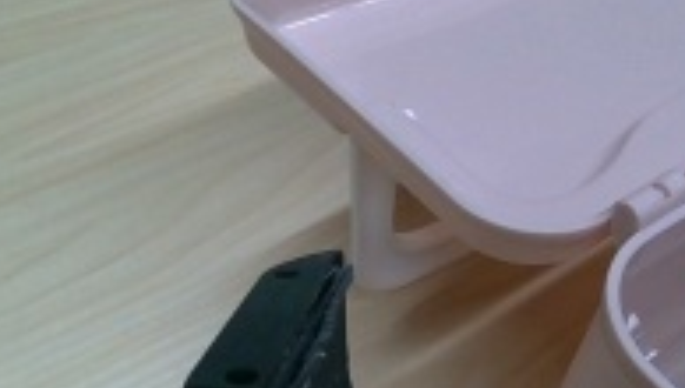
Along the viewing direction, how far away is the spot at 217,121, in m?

about 0.368 metres

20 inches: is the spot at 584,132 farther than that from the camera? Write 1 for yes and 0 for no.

0

